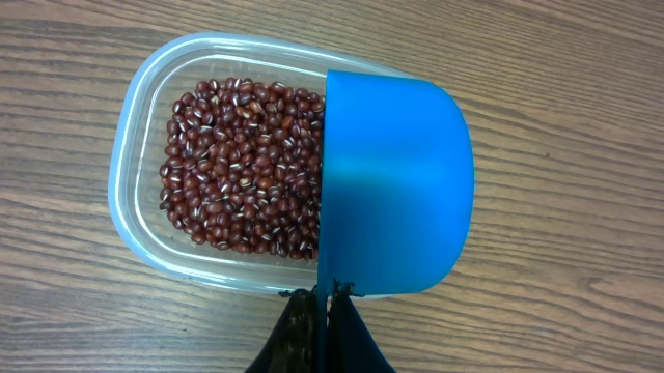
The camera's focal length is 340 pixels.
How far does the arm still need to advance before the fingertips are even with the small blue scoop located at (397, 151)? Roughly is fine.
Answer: I'd say 2 cm.
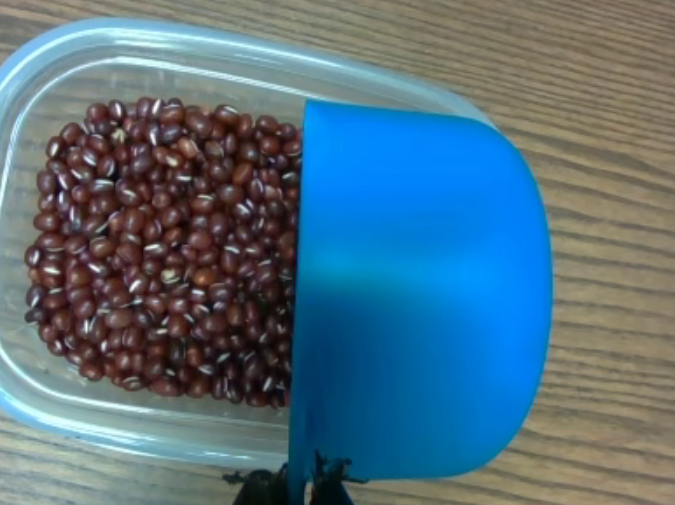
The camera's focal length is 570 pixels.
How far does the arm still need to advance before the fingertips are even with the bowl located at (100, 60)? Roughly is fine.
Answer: I'd say 10 cm.
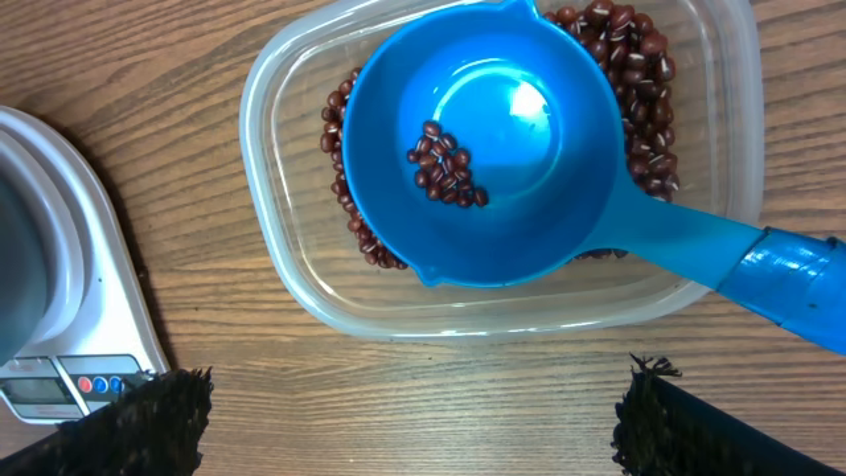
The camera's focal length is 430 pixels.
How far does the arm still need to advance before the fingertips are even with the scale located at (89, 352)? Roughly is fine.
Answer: I'd say 15 cm.
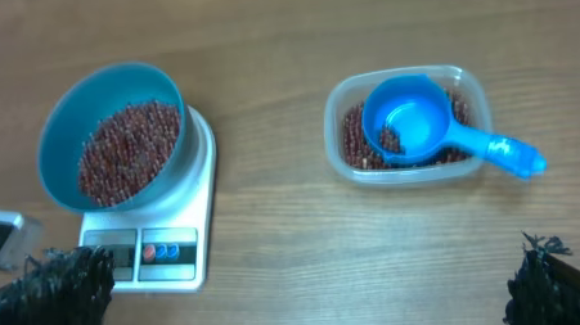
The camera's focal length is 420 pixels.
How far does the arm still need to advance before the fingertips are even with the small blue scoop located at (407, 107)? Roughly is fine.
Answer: I'd say 35 cm.
